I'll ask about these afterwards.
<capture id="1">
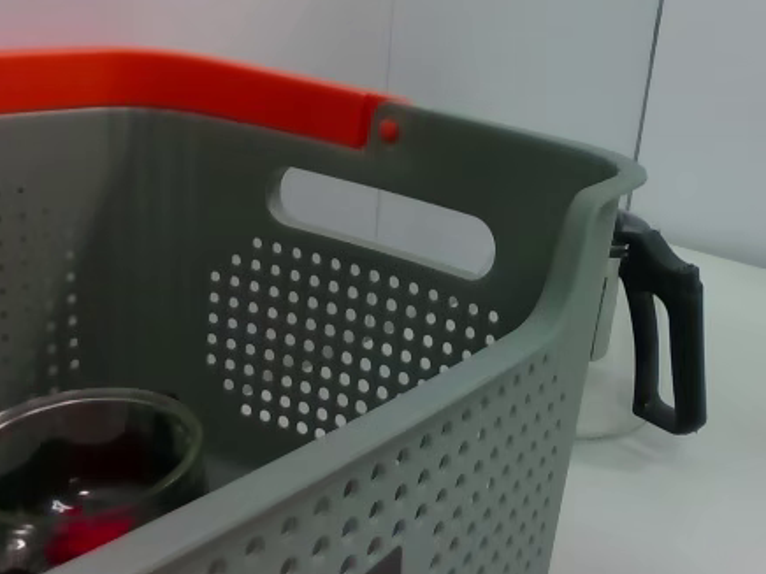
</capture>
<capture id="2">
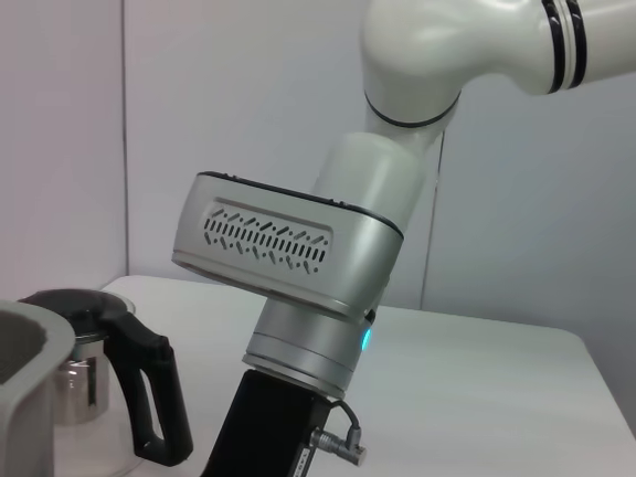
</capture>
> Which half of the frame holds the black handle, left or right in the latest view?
left
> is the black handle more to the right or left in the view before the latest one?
right
